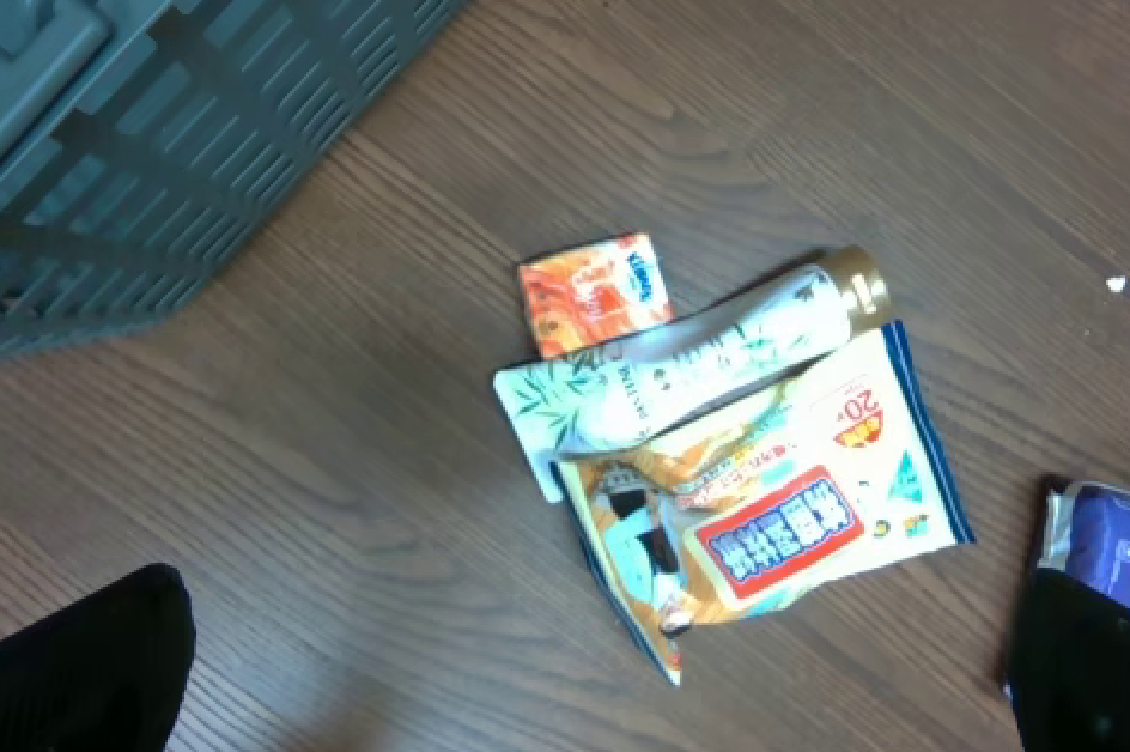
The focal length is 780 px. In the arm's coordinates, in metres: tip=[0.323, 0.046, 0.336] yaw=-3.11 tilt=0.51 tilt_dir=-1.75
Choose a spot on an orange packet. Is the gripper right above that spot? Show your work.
Orange packet: pixel (594, 288)
Going straight down, the gripper lands at: (517, 422)
Gap right in the image ≈ 0.039 m
Gap up in the image ≈ 0.072 m
Image right, in the arm's axes = (cos(yaw), sin(yaw)) = (cos(-3.11), sin(-3.11)) = (-1.000, -0.032)
Image up, in the arm's axes = (-sin(yaw), cos(yaw)) = (0.032, -1.000)
Move = gap right × image right + gap up × image up = 0.039 × (-1.000, -0.032) + 0.072 × (0.032, -1.000) = (-0.037, -0.073) m
Goal = tip + move = (0.323, 0.046) + (-0.037, -0.073) = (0.286, -0.027) m
Distance to move = √((-0.037)² + (-0.073)²) = 0.082 m
Lined up (within 0.02 m)? 0.082 ≥ 0.02, so no
